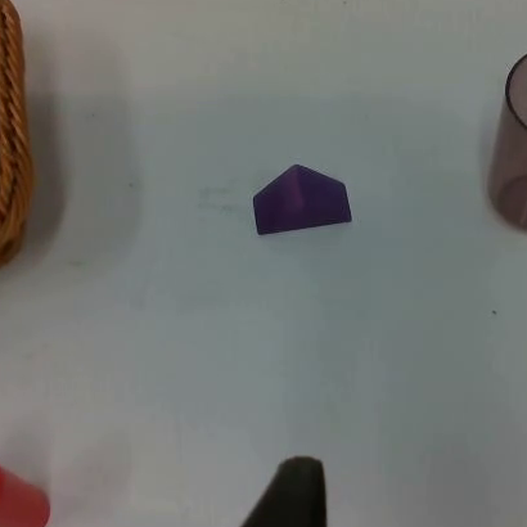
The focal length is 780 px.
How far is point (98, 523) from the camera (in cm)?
40.4
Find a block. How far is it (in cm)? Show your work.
Location: (302, 202)
Opposite edges: (253, 204), (346, 190)
Size in pixels = sqrt((346 - 253)^2 + (204 - 190)^2) = 94 px
Real size: about 5.9 cm
Distance from the camera = focal length * real size / size in pixels = 780 * 5.9 / 94 = 49.0 cm
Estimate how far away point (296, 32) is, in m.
0.560
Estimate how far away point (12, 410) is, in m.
0.432
